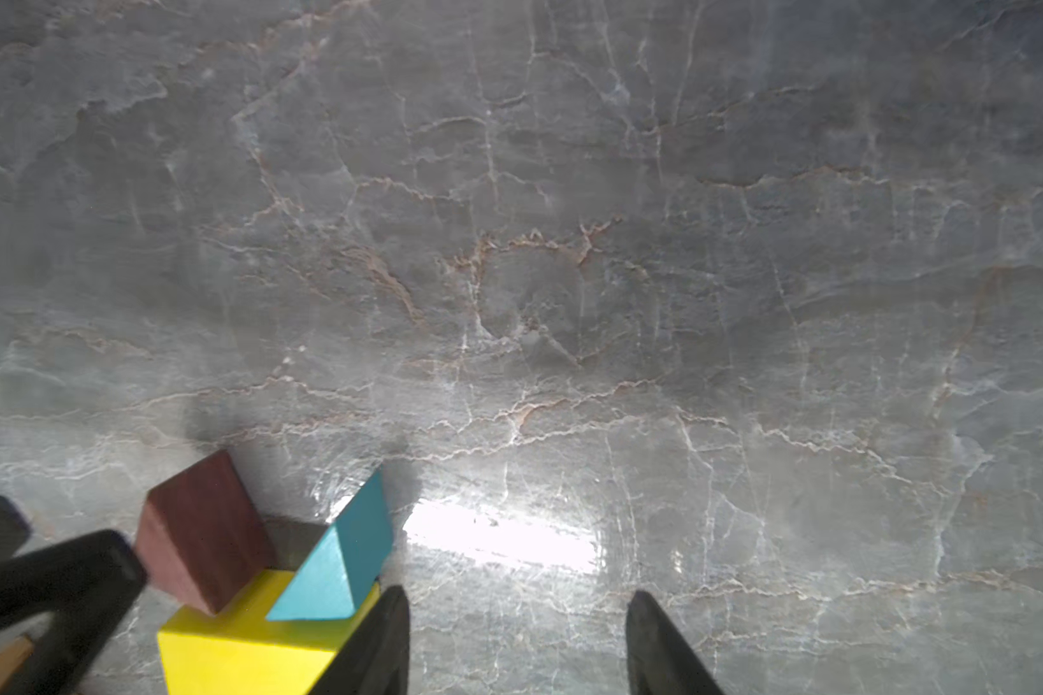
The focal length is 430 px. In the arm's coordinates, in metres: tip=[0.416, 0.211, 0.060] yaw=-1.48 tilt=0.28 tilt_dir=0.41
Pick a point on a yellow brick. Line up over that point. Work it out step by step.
Yellow brick: pixel (246, 664)
Going straight down, the gripper lands at: (525, 504)
Error right in the picture ≈ -0.083 m
Error up in the picture ≈ -0.041 m
Picture right, in the arm's axes = (cos(yaw), sin(yaw)) = (cos(-1.48), sin(-1.48)) = (0.091, -0.996)
Picture up, in the arm's axes = (-sin(yaw), cos(yaw)) = (0.996, 0.091)
Move = error right × picture right + error up × picture up = -0.083 × (0.091, -0.996) + (-0.041) × (0.996, 0.091) = (-0.048, 0.079) m
New position = tip + move = (0.416, 0.211) + (-0.048, 0.079) = (0.368, 0.290) m
Distance to move = √((-0.048)² + 0.079²) = 0.092 m
Lined up before the move (within 0.02 m)? 0.092 ≥ 0.02, so no
